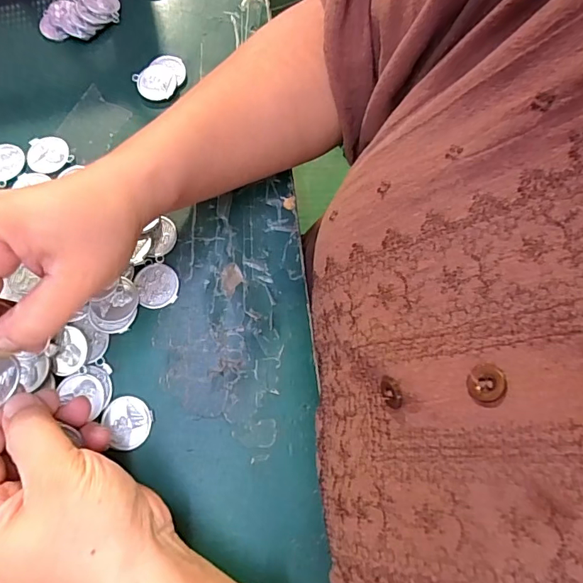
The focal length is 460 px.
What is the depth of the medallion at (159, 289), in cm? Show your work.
Opposite edges: (157, 262), (156, 309)
Real size: about 3.1 cm
Apparent size = sqrt((157 - 156)^2 + (309 - 262)^2) = 47 px
Depth = focal length * real size / apparent size = 460 * 3.1 / 47 = 30.3 cm
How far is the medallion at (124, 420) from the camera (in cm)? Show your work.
Opposite edges: (127, 395), (127, 452)
Real size: about 3.3 cm
Apparent size = 452 - 395 = 57 px
Depth = focal length * real size / apparent size = 460 * 3.3 / 57 = 26.6 cm
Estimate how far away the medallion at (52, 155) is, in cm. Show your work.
Opposite edges: (26, 156), (72, 156)
Real size: about 3.3 cm
Apparent size = 72 - 26 = 46 px
Depth = focal length * real size / apparent size = 460 * 3.3 / 46 = 33.0 cm
